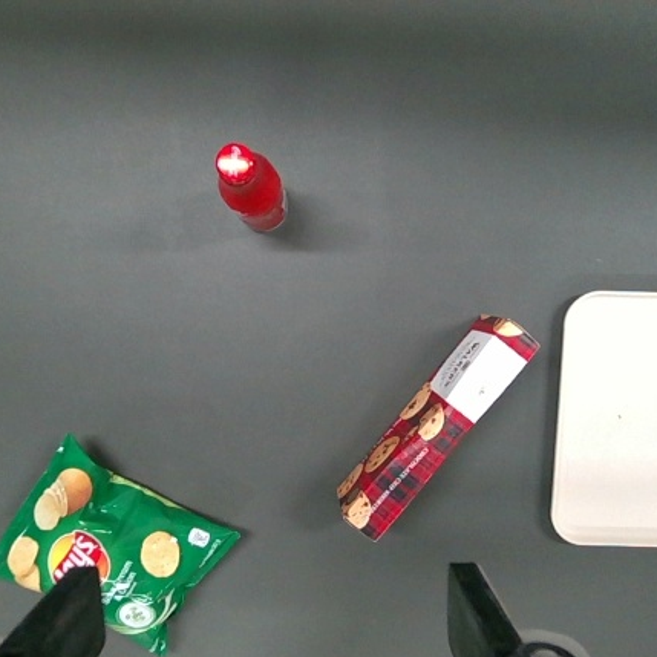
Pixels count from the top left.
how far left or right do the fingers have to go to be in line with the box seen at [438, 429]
Right by 125 mm
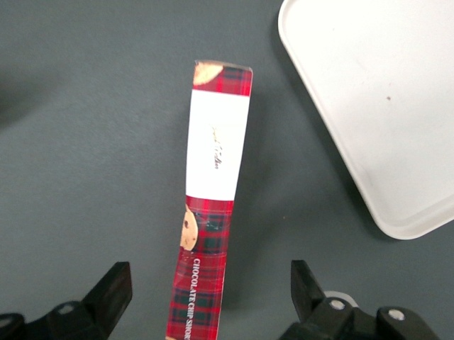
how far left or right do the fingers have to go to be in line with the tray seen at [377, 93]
Right by 156 mm
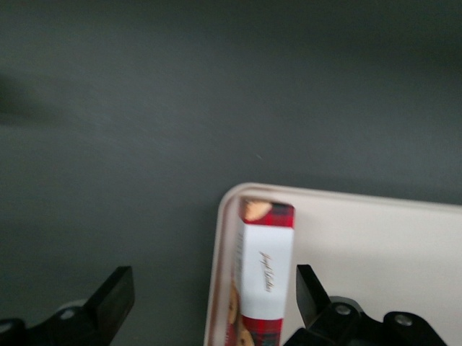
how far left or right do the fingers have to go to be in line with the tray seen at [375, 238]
Right by 164 mm
